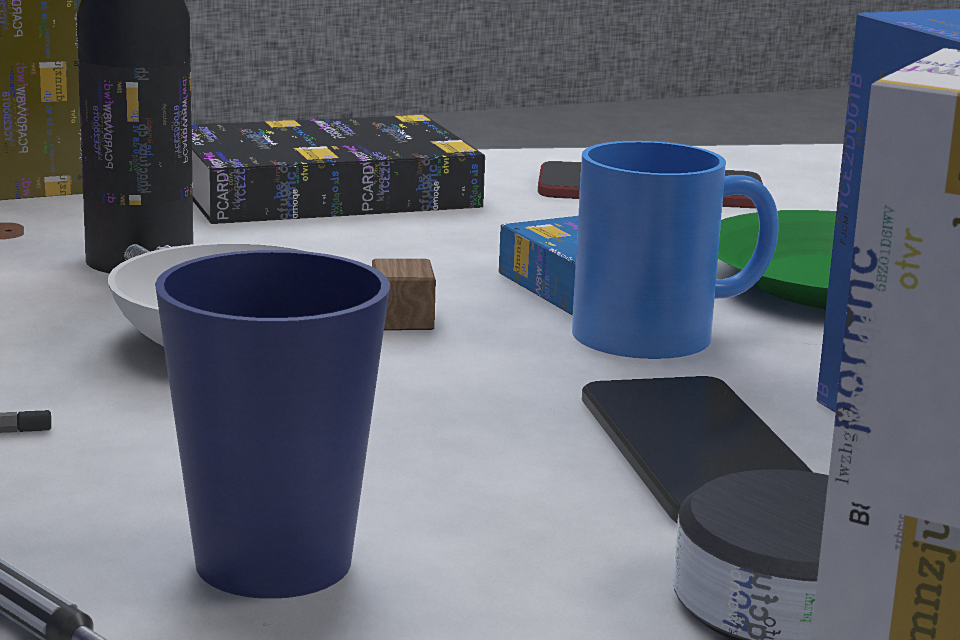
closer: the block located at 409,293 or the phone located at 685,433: The phone
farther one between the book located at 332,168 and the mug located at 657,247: The book
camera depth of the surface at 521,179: 1.202 m
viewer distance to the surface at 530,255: 0.960 m
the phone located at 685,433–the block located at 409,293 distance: 0.191 m
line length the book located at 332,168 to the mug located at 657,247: 0.298 m
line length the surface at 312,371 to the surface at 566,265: 0.358 m
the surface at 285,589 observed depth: 0.620 m
